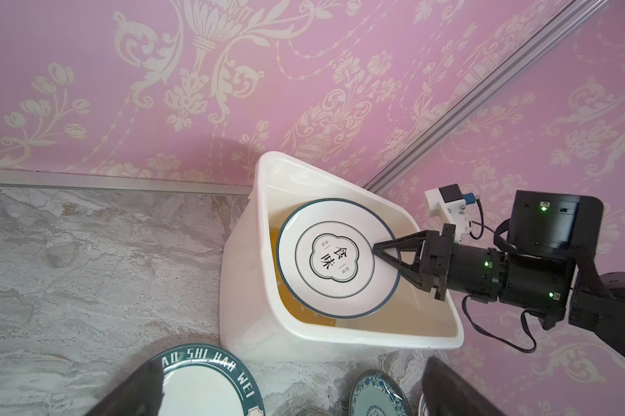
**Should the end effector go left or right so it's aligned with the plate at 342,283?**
Right, I think.

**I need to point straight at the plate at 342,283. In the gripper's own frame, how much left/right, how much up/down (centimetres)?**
Shift 7.0 cm right and 15.7 cm down.

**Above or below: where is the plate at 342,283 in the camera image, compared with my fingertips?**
In the camera image, the plate at 342,283 is above the fingertips.

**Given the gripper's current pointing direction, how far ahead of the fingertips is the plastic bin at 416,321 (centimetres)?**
About 25.9 cm.

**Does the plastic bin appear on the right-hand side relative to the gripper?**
yes

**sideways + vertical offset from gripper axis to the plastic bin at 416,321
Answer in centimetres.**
Shift 20.2 cm right and 24.8 cm down.

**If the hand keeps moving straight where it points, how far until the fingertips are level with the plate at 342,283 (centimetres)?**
Still 23.8 cm.

